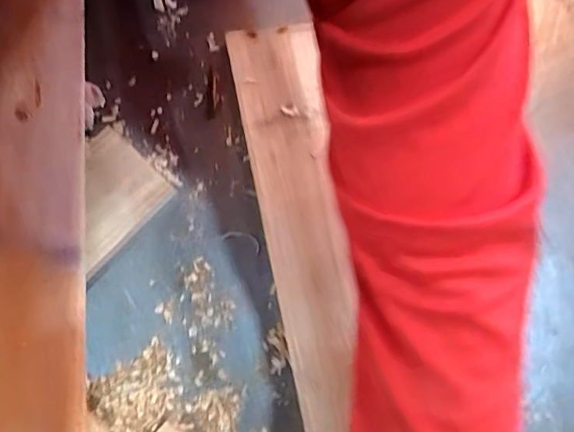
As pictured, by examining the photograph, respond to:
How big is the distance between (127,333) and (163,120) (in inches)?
7.20

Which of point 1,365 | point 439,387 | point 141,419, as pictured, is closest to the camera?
point 439,387

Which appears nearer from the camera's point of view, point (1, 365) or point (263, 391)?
point (1, 365)

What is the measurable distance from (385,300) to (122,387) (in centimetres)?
24.8

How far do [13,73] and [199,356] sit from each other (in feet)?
0.792

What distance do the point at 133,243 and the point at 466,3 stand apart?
31.0 cm

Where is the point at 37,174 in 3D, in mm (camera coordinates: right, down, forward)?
(-157, -26, 300)

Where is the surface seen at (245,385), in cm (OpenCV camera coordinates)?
(-3.3, 13.2, 37.1)

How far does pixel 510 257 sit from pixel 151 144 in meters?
0.311

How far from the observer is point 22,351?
25.1 centimetres

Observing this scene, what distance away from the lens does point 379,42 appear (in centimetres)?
18.0

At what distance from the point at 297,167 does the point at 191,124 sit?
10.4cm

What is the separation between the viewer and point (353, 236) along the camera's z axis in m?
0.216

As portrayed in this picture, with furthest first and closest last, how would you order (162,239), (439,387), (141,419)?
1. (162,239)
2. (141,419)
3. (439,387)

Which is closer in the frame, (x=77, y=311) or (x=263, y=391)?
(x=77, y=311)

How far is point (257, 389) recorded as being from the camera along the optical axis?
0.371 metres

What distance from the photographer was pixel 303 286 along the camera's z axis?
1.233 ft

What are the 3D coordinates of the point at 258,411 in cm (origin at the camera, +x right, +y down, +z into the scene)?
(-2.2, 15.1, 36.7)

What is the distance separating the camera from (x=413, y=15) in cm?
17.2

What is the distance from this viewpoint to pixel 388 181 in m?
0.193

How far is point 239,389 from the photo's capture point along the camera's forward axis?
37.0 cm

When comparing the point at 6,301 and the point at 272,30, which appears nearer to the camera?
the point at 6,301

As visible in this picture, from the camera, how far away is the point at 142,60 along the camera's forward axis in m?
0.435
